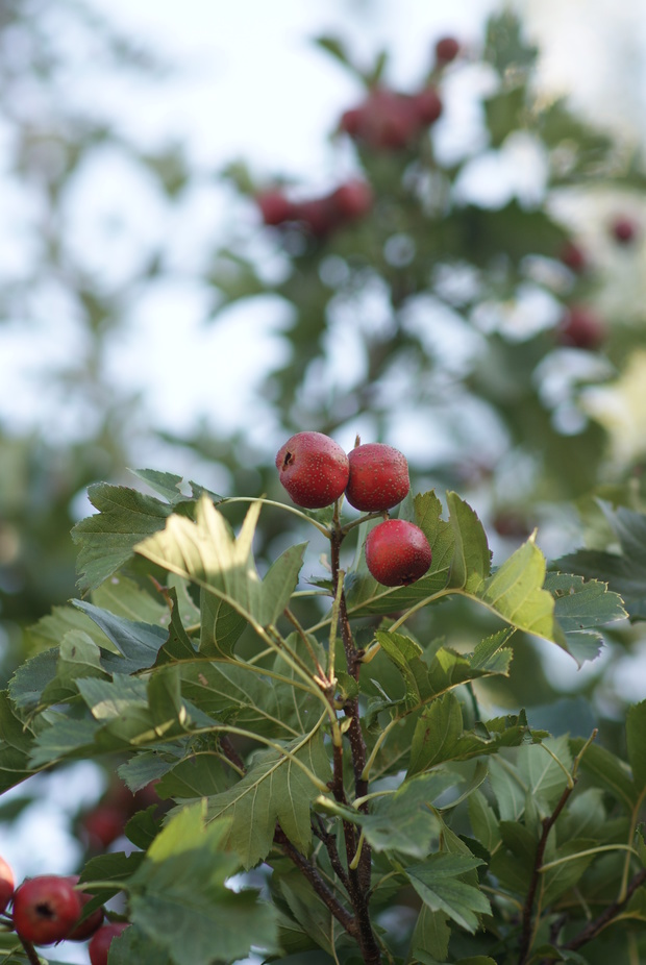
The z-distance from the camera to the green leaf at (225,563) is 34.1 centimetres.
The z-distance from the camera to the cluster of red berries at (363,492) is 37.2 centimetres.
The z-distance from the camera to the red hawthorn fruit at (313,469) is 36.6 centimetres.
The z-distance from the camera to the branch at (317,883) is 37.3 centimetres.
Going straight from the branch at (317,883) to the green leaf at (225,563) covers 9.3 centimetres.
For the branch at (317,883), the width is 0.3 centimetres.
